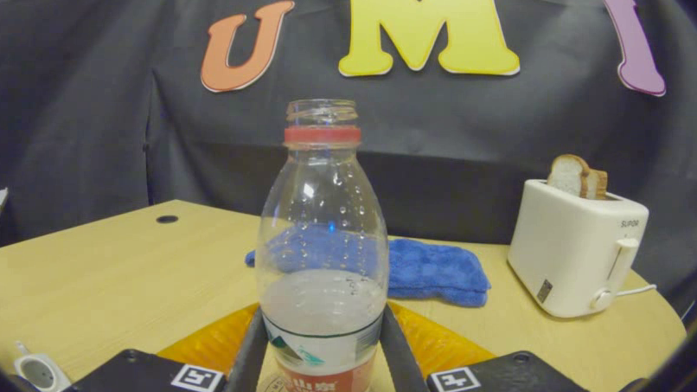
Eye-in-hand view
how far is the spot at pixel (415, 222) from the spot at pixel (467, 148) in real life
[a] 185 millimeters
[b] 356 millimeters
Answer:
a
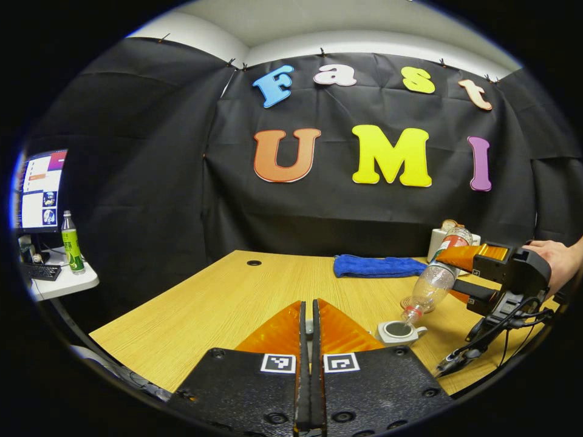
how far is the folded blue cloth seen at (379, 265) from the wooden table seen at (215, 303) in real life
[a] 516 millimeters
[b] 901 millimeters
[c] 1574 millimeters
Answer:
a
